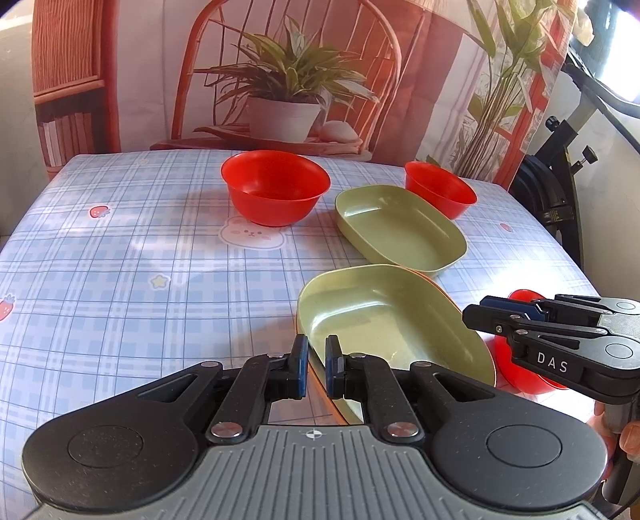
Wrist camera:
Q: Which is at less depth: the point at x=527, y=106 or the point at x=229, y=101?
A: The point at x=229, y=101.
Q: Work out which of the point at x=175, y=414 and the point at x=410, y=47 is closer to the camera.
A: The closer one is the point at x=175, y=414.
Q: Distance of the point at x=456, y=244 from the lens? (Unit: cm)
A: 30.5 centimetres from the camera.
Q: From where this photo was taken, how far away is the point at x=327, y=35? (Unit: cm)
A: It's roughly 37.9 centimetres from the lens.
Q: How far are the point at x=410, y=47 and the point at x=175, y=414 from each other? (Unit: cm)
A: About 59.7 centimetres apart.
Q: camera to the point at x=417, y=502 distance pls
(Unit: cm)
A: Somewhere near 3.7 centimetres.
